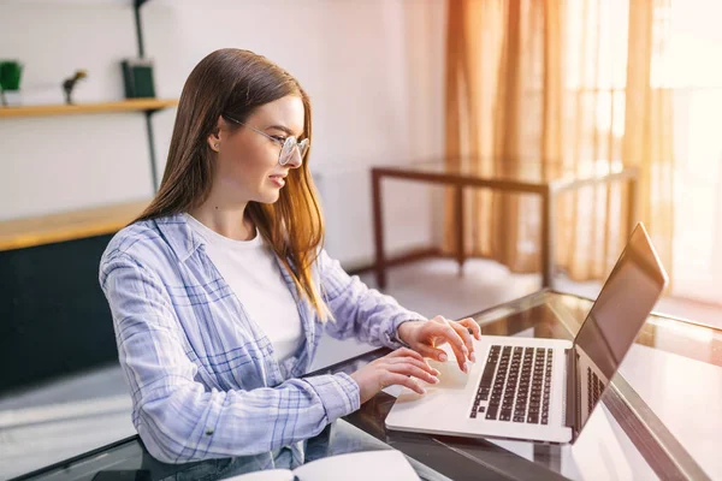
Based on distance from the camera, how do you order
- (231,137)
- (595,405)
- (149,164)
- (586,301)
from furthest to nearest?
(149,164)
(586,301)
(231,137)
(595,405)

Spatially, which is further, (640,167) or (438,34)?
(438,34)

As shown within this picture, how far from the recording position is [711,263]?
2926 mm

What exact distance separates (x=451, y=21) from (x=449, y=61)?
0.21m

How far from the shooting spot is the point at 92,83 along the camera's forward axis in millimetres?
2760

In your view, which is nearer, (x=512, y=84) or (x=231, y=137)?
(x=231, y=137)

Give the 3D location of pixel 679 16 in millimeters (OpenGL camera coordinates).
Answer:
(1324, 934, -2785)

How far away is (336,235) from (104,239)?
1.39 m

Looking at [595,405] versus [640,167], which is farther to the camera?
[640,167]

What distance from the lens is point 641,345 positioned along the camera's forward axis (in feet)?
4.03

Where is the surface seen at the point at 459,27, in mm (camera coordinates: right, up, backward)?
(527, 1148, -3598)

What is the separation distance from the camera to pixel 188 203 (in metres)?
1.15

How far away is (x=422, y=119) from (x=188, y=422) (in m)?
3.27

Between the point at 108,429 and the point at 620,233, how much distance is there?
7.76ft

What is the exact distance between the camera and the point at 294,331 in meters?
1.21

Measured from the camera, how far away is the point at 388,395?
3.32 ft

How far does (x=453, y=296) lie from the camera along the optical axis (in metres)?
3.34

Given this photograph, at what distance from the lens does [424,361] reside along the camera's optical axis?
40.3 inches

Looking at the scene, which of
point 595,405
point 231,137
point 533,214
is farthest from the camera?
point 533,214

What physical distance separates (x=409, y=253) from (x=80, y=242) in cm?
207

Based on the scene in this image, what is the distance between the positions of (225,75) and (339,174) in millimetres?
2474

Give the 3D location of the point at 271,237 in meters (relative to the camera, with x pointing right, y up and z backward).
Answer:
(-0.17, 0.01, -1.28)

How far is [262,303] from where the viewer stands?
1.19 meters
